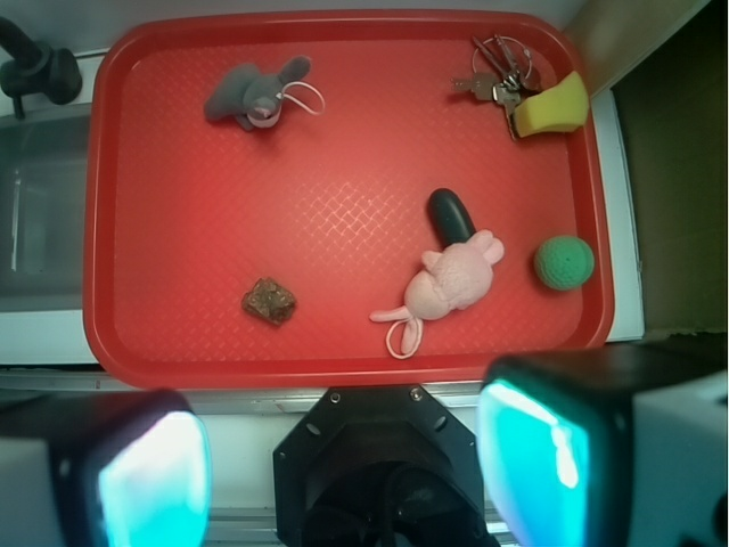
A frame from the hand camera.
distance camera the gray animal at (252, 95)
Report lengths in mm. 285 mm
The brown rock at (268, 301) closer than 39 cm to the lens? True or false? true
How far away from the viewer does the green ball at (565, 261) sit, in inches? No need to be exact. 11 in
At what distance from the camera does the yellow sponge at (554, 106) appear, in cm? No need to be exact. 27 cm
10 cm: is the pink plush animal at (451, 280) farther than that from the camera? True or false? true
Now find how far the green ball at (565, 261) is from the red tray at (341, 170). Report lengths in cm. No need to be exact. 19 cm
